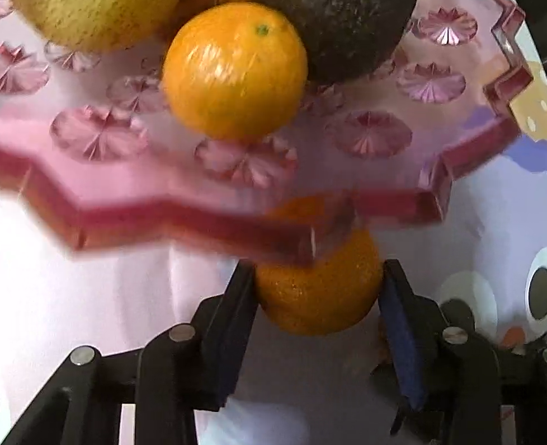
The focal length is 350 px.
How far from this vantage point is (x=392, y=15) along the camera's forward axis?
0.080 meters

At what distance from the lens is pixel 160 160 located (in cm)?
7.9

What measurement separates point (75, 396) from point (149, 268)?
0.067 meters

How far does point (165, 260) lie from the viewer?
4.88 inches

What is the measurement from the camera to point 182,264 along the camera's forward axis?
12.6 centimetres

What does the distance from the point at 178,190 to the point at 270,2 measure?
5.7 centimetres

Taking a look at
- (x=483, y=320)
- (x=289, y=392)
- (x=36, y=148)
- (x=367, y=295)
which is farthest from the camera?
(x=483, y=320)

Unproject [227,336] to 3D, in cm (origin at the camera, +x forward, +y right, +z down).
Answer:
(8.3, -1.2, 2.9)

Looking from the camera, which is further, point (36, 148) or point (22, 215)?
point (22, 215)

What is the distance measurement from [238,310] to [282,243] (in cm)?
3.4

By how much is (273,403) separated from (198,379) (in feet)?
0.235

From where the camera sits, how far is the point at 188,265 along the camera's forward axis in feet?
0.414

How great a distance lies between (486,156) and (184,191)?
8.1cm

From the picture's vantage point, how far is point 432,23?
0.397 feet

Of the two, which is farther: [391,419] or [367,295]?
[391,419]

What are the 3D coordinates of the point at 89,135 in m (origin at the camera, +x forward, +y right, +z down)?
(0.079, -0.049, -0.021)

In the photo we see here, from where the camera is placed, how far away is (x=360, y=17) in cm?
7.8

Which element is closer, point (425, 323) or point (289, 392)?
point (425, 323)

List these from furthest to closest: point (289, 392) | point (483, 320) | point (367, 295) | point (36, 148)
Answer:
point (483, 320) > point (289, 392) > point (367, 295) > point (36, 148)

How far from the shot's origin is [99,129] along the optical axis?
83mm

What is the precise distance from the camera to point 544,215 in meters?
0.192

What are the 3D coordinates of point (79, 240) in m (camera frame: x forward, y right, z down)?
(0.056, -0.036, 0.004)

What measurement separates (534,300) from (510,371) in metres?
0.172
